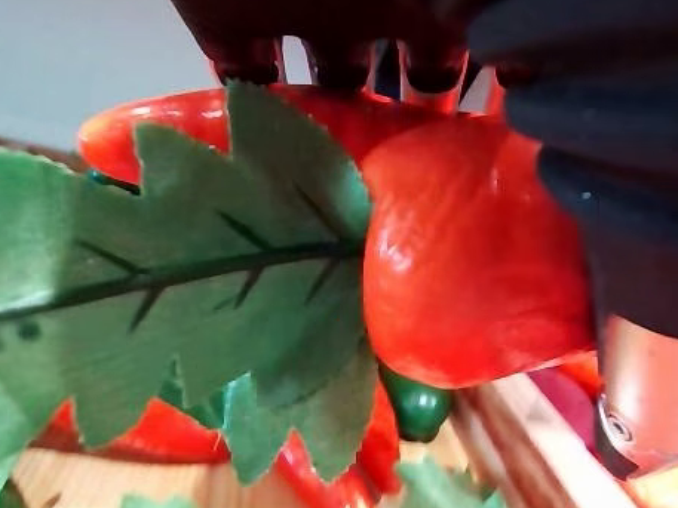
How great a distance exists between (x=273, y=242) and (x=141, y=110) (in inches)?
2.31

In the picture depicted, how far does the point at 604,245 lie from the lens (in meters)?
0.061

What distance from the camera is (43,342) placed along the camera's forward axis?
8.1 centimetres

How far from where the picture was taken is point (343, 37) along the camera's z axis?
0.089 meters

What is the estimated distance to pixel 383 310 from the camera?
0.259ft

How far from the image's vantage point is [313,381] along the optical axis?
10.1cm

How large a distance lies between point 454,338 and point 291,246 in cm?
3.8

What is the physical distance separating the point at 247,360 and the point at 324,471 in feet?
0.135

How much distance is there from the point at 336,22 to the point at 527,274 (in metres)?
0.056

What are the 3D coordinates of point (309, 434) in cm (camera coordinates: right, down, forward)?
(-0.7, 4.3, 10.6)

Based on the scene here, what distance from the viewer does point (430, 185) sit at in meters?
0.081

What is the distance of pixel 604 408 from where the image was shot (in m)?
0.081

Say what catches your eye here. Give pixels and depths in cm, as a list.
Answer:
- green leaf [165,291]: 8.6 cm

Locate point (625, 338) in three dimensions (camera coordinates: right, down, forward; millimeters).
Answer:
(47, 14, 68)

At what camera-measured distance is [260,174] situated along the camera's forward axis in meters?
0.090
